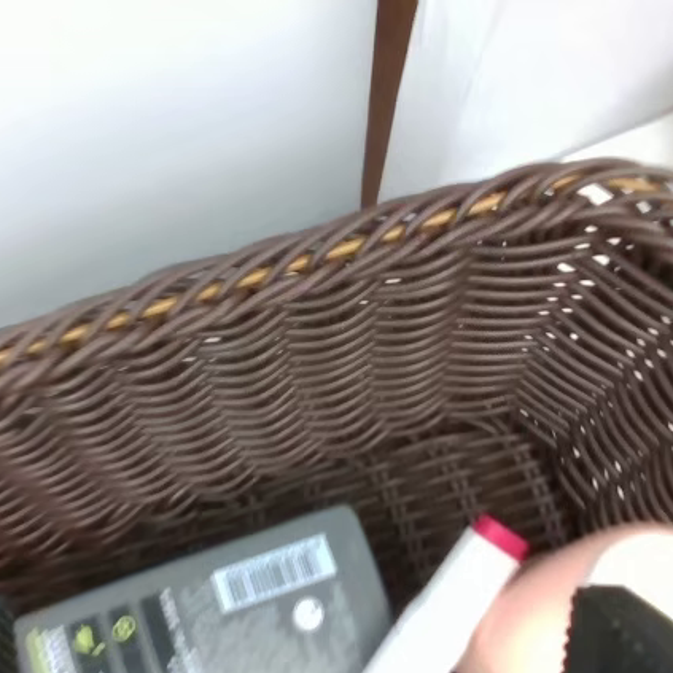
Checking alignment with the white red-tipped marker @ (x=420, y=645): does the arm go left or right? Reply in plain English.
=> To center on the white red-tipped marker @ (x=420, y=645), the arm must translate right.
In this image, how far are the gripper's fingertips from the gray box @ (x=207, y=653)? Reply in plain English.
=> The Euclidean distance from the gripper fingertips to the gray box @ (x=207, y=653) is 138 mm.
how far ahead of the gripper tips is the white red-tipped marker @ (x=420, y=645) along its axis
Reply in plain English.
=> In the pointing direction, the distance still to close between the jaws and the white red-tipped marker @ (x=420, y=645) is 89 mm.
